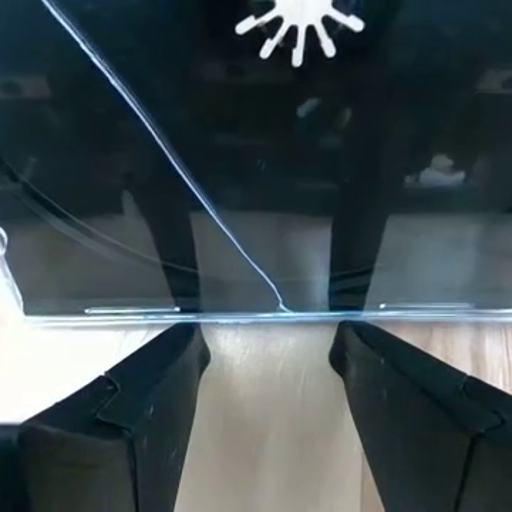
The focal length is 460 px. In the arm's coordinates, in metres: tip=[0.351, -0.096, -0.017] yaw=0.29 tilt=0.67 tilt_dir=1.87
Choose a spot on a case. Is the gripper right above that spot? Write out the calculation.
Case: at (201, 182)
Going straight down, the gripper lands at: (273, 341)
Error right in the picture ≈ -0.014 m
Error up in the picture ≈ 0.020 m
Picture right, in the arm's axes = (cos(yaw), sin(yaw)) = (cos(0.29), sin(0.29)) = (0.958, 0.286)
Picture up, in the arm's axes = (-sin(yaw), cos(yaw)) = (-0.286, 0.958)
Move = error right * picture right + error up * picture up = -0.014 * (0.958, 0.286) + 0.020 * (-0.286, 0.958) = (-0.019, 0.015) m
New position = tip + move = (0.351, -0.096) + (-0.019, 0.015) = (0.332, -0.081) m
Length of the move = sqrt((-0.019)^2 + 0.015^2) = 0.024 m
Lined up (within 0.02 m)? 0.024 >= 0.02, so no
